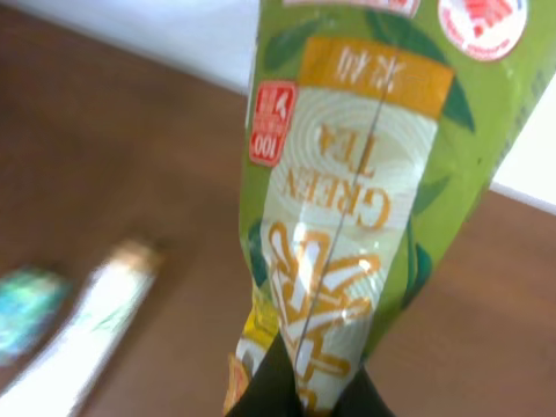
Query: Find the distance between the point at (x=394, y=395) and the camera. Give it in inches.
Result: 14.5 inches from the camera.
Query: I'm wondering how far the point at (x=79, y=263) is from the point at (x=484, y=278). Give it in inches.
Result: Roughly 18.1 inches.
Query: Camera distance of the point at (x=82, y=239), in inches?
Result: Its depth is about 17.8 inches.
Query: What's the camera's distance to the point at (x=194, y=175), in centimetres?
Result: About 48.5 centimetres.
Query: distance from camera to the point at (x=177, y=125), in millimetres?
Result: Looks like 519 millimetres.
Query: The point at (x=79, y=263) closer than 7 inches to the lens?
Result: no
